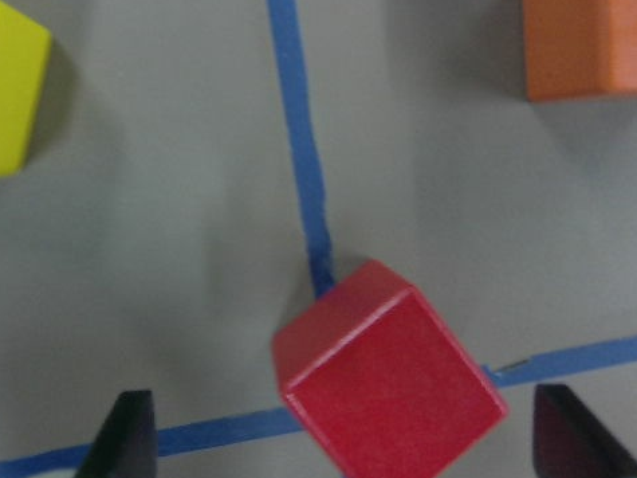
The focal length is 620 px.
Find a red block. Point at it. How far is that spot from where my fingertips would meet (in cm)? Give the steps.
Where the fingertips would meet: at (338, 401), depth ≈ 16.0 cm
Red block: at (381, 383), depth ≈ 17.3 cm
Ahead = object depth - fingertip depth = 17.3 - 16.0 = 1.3 cm
Right of the fingertips ≈ 1.3 cm
Down from the fingertips ≈ -0.1 cm
Distance = √(ahead² + right² + down²) = √(1.3² + 1.3² + (-0.1)²) = 1.8 cm
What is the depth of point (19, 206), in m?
0.209
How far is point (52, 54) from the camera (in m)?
0.207
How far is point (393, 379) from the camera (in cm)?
17.3
